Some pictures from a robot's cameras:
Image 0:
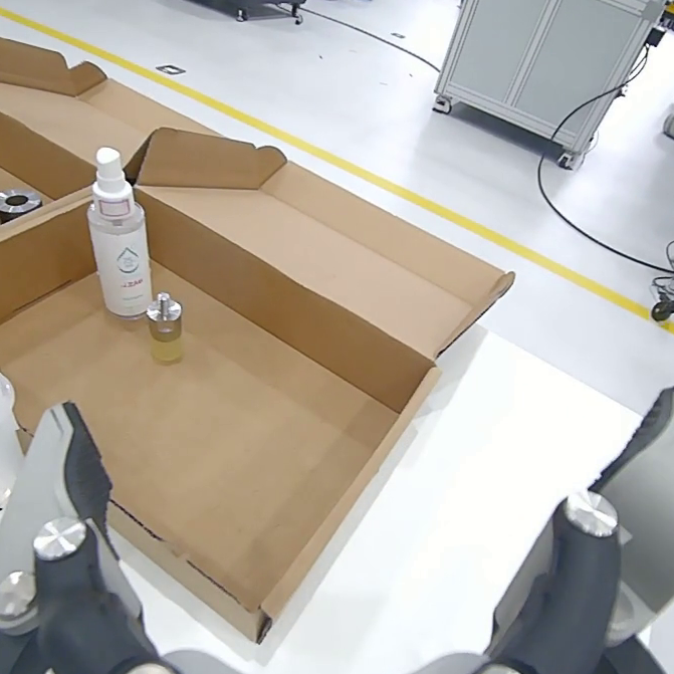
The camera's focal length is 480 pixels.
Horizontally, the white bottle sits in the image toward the left.
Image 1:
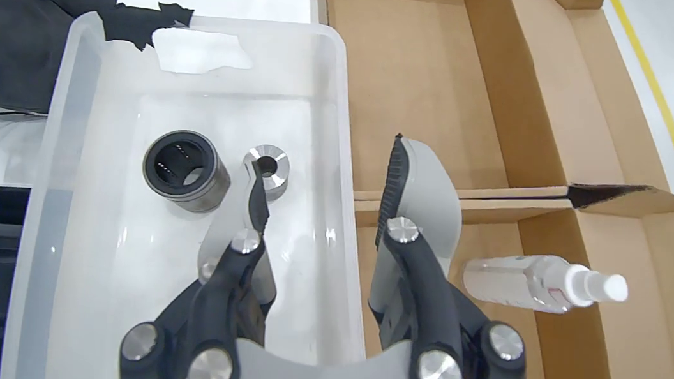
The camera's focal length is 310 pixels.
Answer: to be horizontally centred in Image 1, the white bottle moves left.
